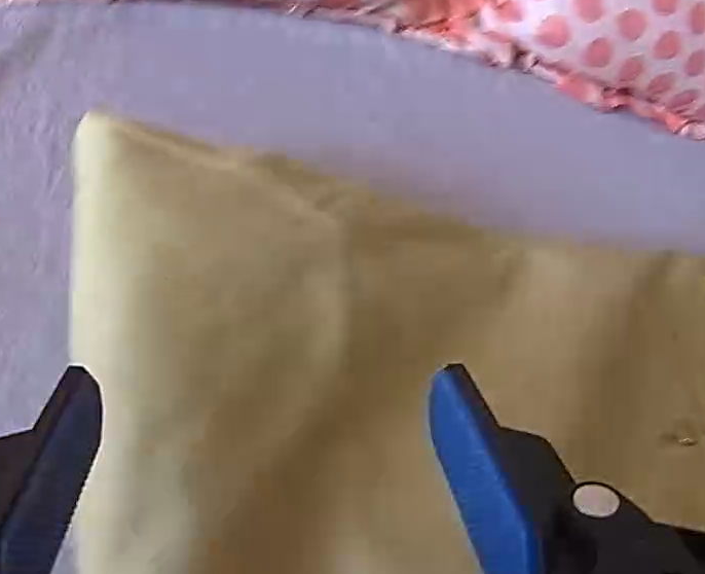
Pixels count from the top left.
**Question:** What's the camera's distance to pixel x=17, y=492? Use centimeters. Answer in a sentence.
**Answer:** Along the camera's viewing axis, pixel x=17, y=492 is 7.3 centimeters out.

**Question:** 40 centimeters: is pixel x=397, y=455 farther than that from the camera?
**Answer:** no

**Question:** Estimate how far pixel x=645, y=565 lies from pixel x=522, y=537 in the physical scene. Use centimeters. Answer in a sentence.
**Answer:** The straight-line distance between pixel x=522, y=537 and pixel x=645, y=565 is 1.8 centimeters.

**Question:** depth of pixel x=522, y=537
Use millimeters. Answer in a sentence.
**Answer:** Pixel x=522, y=537 is at a depth of 79 millimeters.

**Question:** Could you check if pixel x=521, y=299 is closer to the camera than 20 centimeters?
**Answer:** no

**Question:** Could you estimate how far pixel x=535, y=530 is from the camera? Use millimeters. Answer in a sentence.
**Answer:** The range from the camera to pixel x=535, y=530 is 79 millimeters.

